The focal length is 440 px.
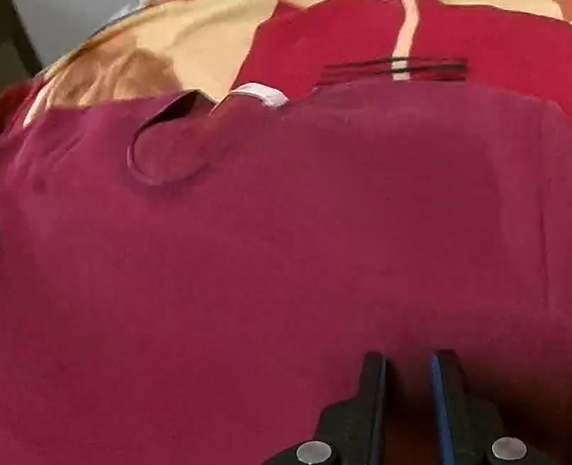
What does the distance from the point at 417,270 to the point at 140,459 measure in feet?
0.363

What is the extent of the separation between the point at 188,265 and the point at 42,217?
0.123 meters

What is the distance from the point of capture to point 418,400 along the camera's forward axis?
10.2 centimetres

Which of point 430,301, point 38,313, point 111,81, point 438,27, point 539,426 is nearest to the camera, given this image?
point 539,426

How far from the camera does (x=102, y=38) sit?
1.262 ft

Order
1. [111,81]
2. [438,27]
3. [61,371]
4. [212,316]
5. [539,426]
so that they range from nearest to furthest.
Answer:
[539,426] < [212,316] < [61,371] < [438,27] < [111,81]

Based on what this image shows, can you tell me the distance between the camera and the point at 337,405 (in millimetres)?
93

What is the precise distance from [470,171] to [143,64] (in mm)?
323

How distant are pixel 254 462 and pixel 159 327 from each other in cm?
5.9

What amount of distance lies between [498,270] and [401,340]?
3.3 centimetres

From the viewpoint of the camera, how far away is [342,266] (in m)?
0.127

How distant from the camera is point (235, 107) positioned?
198 mm

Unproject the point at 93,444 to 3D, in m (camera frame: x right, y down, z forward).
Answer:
(-0.078, 0.076, 0.141)

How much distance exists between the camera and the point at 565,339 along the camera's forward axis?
3.65 inches

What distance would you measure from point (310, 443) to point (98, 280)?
0.131 m

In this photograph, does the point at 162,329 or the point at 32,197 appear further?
the point at 32,197

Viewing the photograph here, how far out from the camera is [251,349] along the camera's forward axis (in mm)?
128

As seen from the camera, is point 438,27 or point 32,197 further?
point 438,27

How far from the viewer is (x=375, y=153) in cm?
14.6

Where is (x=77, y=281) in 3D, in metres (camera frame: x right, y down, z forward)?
(-0.096, 0.020, 0.182)

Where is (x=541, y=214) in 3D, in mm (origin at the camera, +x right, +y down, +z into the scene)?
(74, -6, 112)

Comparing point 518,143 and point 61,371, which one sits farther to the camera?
point 61,371

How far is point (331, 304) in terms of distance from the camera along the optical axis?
123 mm
